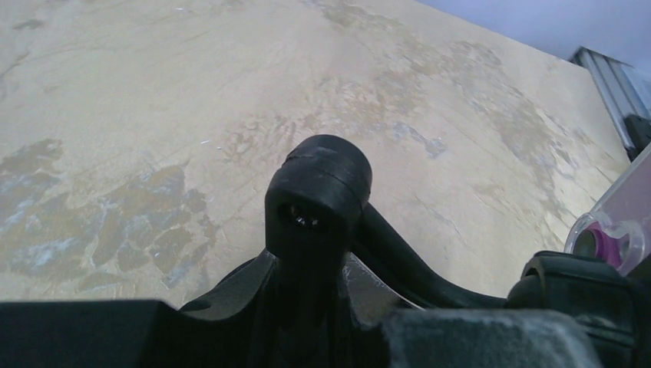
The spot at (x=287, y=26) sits 39.7 cm from the camera.
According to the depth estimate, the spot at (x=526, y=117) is 40.1 cm from the camera.
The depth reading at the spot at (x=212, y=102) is 28.8 cm.
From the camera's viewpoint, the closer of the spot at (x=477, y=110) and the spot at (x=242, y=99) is the spot at (x=242, y=99).
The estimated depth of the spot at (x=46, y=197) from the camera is 20.3 cm.
